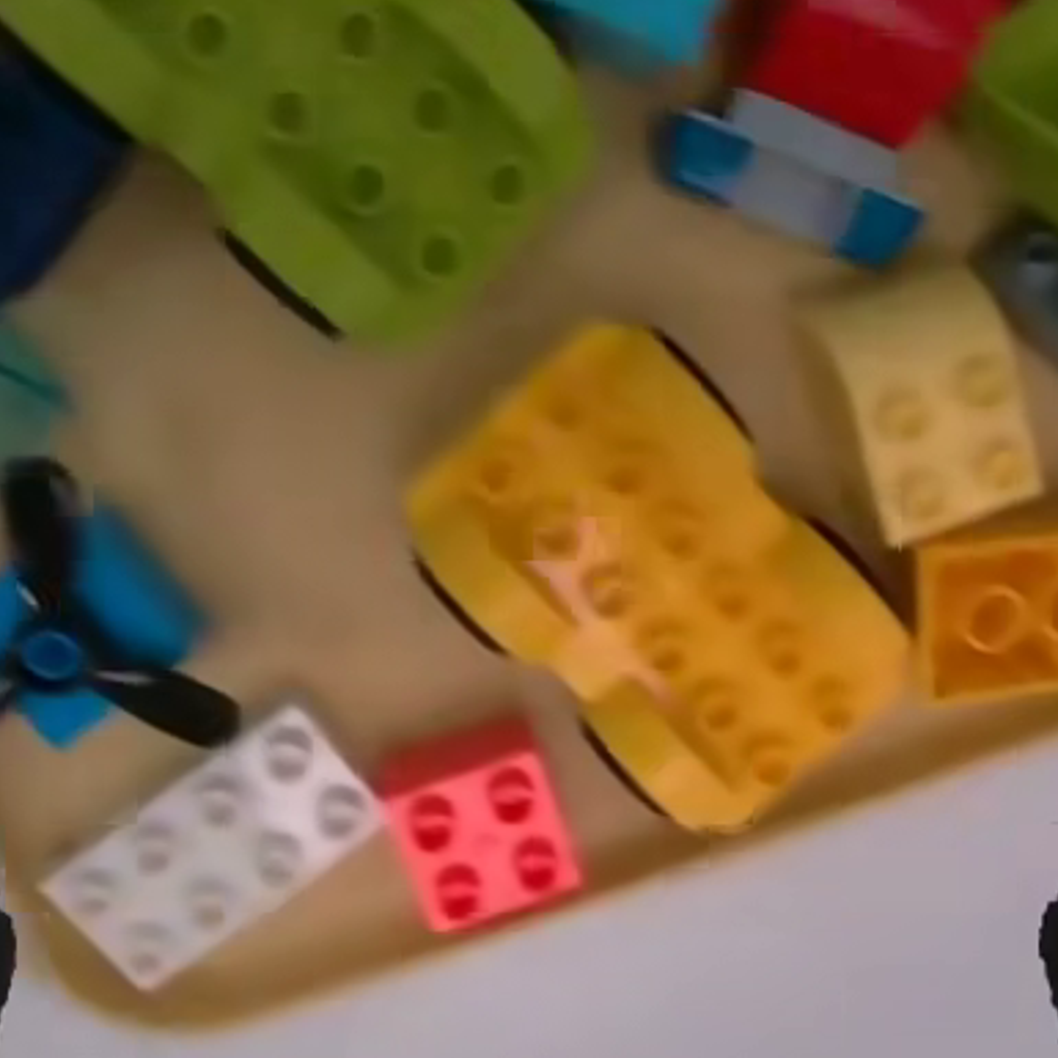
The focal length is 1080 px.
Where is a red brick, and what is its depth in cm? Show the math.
Pixel: (485, 828)
Edge pixels: (448, 738), (509, 915)
Span in pixels = sqrt((509 - 448)^2 + (915 - 738)^2) = 187 px
True span ≈ 3.7 cm
Depth = focal length * true span / span in pixels = 1080 * 3.7 / 187 = 21.4 cm
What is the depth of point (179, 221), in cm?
19.4
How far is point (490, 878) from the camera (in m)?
0.211
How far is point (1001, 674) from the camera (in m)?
0.212
